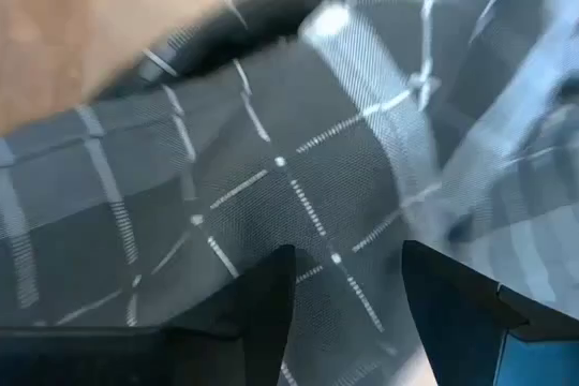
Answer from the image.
[INFO] TCP approach offset of the cloth at (299, 183) (mm): 12
[INFO] gripper-frame in-plane TCP move to the cloth at (299, 183) (mm; count left and down as positive): [+18, -21]
